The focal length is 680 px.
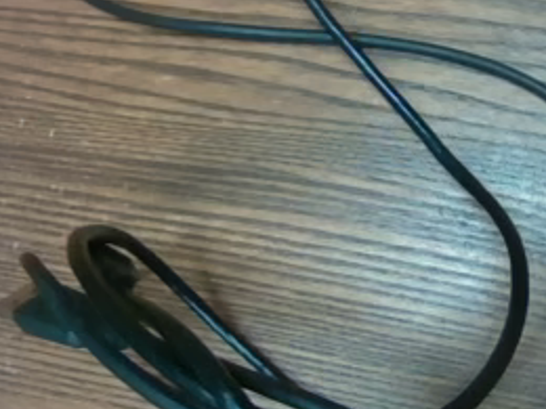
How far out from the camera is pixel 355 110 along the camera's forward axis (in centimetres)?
23.5

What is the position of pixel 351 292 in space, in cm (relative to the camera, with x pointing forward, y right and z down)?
(22.8, 2.7, 3.0)

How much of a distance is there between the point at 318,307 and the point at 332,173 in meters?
0.05

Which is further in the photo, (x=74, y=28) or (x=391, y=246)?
(x=74, y=28)

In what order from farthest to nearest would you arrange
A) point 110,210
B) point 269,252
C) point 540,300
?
1. point 110,210
2. point 269,252
3. point 540,300

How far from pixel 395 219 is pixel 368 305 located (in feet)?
0.10

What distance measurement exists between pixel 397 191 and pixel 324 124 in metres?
0.04

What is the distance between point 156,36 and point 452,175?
118 mm

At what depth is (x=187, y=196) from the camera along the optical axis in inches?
9.89

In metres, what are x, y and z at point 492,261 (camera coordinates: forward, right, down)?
(0.213, 0.071, 0.018)

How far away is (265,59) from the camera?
0.25 metres

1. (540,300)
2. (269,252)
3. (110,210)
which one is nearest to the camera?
(540,300)

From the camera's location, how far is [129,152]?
26.1cm

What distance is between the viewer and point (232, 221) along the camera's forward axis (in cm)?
24.5

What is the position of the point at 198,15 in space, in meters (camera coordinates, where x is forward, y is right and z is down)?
(0.258, -0.024, -0.066)

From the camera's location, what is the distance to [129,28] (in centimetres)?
26.6

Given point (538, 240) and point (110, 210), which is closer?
point (538, 240)

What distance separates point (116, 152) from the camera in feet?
0.86

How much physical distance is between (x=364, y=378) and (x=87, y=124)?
0.14 metres

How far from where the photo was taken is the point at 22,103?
27.7cm

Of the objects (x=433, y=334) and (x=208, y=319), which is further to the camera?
(x=208, y=319)

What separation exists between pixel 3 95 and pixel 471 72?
0.17 metres

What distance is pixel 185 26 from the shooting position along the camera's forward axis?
0.25 meters
